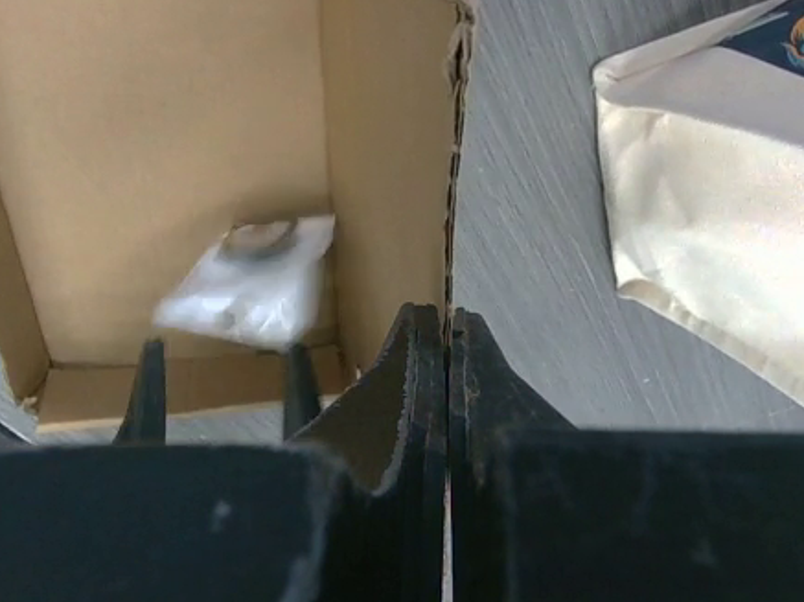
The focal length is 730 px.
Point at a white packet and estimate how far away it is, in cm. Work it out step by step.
Pixel: (251, 289)
Endpoints: (230, 340), (253, 224)
Size in pixels = √((253 - 230)² + (340 - 224)²) = 118 px
Real size ≈ 5.3 cm
Distance = focal length × real size / size in pixels = 730 × 5.3 / 118 = 32.8 cm
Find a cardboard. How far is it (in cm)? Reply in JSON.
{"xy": [153, 65], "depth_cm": 26.6}
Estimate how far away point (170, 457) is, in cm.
3.4
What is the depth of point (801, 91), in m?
0.304
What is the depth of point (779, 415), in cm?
58.0
